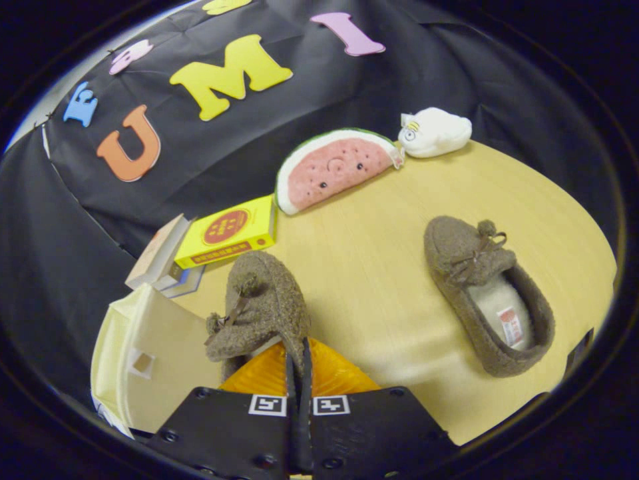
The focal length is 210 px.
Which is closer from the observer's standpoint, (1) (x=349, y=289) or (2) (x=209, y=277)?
(1) (x=349, y=289)

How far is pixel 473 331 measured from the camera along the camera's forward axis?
0.15m

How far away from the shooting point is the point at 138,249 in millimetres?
815

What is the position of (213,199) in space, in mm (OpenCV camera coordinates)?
(-408, -182, 750)

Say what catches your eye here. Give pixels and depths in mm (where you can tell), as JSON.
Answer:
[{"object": "yellow box", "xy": [227, 230], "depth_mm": 474}, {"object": "white plush", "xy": [434, 132], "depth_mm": 366}, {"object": "brown fuzzy shoe", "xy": [264, 303]}, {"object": "watermelon plush", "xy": [334, 167], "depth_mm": 423}, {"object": "cream storage box", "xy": [138, 353]}, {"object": "wooden table", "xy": [381, 267], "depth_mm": 292}]

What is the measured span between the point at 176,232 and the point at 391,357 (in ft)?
2.19

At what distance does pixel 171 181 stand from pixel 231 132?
1.071 feet

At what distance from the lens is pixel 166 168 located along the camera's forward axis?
2.032 feet

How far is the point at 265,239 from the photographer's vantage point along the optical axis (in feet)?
1.42

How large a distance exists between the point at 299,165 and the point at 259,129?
13.27 inches

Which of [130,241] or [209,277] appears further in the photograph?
[130,241]

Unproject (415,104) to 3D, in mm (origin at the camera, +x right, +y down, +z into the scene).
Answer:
(366, -578, 576)

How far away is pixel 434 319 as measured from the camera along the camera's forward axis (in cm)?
20.0

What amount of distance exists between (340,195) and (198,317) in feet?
1.34

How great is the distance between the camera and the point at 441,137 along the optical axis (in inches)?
14.23

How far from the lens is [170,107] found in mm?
463

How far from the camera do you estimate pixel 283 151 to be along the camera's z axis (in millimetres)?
673

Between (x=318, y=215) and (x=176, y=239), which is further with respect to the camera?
(x=176, y=239)
